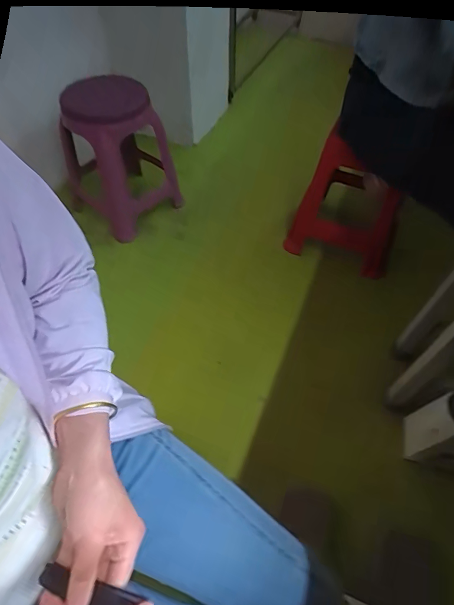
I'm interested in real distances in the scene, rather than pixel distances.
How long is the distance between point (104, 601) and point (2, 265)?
27.9cm

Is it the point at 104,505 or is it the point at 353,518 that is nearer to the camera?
the point at 104,505

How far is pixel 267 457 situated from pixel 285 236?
2.632 feet

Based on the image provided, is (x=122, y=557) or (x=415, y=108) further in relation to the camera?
(x=415, y=108)

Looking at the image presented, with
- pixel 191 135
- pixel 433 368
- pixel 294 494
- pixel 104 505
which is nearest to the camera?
pixel 104 505

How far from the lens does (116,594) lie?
0.290 metres

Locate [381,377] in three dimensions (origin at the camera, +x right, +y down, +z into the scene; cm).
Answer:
(43.0, 21.0, 103.3)

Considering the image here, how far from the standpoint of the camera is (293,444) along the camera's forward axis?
989mm

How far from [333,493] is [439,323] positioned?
21.82 inches

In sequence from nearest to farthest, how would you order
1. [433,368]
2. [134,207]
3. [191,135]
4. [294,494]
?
[433,368] < [294,494] < [134,207] < [191,135]

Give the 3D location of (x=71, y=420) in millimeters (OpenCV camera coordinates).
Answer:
(-140, 107, 335)

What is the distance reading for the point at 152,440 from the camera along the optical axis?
0.471 meters

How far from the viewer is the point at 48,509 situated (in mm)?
322

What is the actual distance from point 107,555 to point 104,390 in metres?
0.136

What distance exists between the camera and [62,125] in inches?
48.80

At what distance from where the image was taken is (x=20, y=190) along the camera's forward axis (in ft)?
0.975

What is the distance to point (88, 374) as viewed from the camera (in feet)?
1.142

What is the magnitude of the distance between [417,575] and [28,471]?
940 mm

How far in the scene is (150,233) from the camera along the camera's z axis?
153.0 centimetres

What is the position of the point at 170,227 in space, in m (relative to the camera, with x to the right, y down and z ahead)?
(-0.248, -0.325, 1.613)

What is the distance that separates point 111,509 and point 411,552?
0.858m

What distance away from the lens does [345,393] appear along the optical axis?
2.970ft

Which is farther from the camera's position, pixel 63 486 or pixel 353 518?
pixel 353 518
